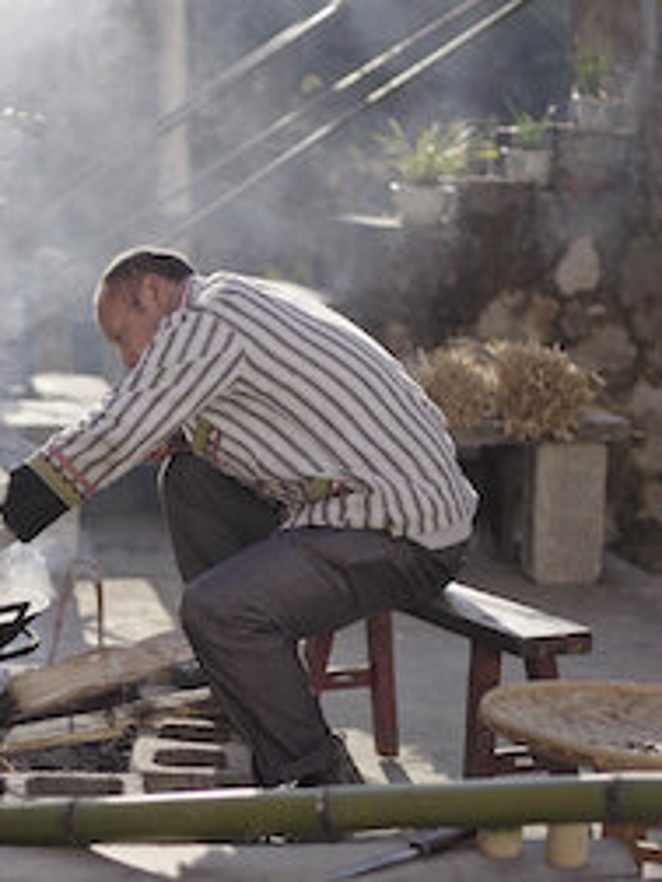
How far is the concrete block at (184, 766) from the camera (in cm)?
490.0
